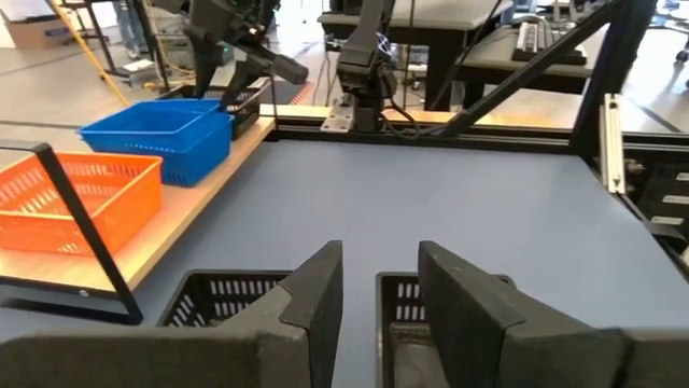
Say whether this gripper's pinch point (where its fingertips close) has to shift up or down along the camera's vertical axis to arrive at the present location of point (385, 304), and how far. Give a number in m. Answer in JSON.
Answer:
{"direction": "down", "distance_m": 0.071}

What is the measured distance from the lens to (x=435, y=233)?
0.419 meters

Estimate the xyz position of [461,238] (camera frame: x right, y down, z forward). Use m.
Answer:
(0.134, 0.049, 0.411)

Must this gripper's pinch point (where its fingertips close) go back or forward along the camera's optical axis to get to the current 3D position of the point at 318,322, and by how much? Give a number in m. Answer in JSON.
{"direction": "back", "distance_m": 0.042}

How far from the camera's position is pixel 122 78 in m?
3.523

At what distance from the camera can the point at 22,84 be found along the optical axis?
3.523 m

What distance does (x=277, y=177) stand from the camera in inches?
21.10

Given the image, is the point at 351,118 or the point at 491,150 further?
the point at 351,118

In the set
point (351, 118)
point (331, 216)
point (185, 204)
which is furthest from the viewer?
point (351, 118)

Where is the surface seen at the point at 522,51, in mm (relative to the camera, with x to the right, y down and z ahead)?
(420, -350, 829)

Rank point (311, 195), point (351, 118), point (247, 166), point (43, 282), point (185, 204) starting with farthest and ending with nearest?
point (351, 118) > point (247, 166) > point (311, 195) > point (185, 204) > point (43, 282)

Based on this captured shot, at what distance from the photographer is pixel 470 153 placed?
58.7cm

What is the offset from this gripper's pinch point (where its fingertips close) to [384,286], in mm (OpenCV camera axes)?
(21, 55, 183)

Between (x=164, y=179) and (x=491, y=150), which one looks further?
(x=491, y=150)

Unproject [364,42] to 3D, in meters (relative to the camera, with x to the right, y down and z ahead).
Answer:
(0.027, -0.244, 0.548)

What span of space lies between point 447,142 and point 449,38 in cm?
43.8

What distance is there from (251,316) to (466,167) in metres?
0.530

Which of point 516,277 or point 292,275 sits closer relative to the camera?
point 292,275

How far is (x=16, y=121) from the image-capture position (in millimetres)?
2812

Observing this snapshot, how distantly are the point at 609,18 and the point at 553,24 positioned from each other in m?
0.703

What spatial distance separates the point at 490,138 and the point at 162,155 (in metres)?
0.504

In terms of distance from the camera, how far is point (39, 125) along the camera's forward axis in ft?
8.980

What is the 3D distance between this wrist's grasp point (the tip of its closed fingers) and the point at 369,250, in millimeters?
290

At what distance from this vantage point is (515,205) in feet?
1.518

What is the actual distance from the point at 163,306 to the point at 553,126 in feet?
2.155

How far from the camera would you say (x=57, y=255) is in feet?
1.076

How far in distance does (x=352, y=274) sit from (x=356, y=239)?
55 mm
